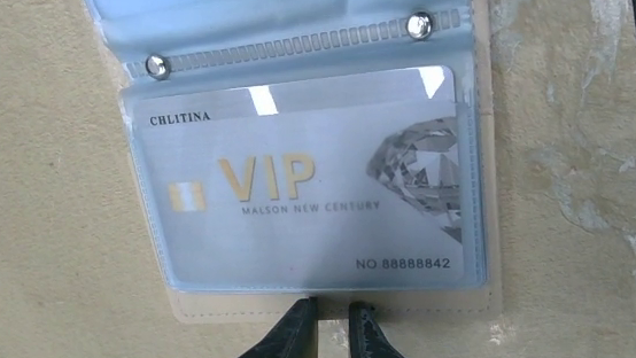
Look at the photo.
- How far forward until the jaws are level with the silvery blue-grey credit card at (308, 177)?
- 1.6 cm
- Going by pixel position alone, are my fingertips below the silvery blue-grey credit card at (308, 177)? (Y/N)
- Y
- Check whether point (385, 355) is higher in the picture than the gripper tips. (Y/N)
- N
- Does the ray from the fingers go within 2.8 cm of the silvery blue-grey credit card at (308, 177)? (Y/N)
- N
